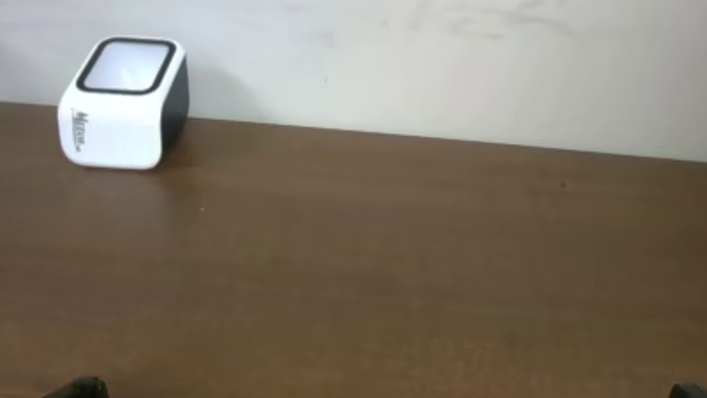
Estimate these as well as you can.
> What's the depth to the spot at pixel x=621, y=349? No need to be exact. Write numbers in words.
fourteen inches
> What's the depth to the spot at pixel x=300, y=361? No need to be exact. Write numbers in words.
thirteen inches
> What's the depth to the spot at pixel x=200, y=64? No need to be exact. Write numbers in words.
twenty-five inches
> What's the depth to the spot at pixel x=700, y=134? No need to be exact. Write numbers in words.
twenty-three inches
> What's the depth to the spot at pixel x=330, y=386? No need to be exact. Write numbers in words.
twelve inches
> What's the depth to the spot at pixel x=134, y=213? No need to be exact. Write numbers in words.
eighteen inches
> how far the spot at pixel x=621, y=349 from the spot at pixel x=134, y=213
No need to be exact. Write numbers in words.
fifteen inches
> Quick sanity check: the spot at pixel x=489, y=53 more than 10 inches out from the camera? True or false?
true
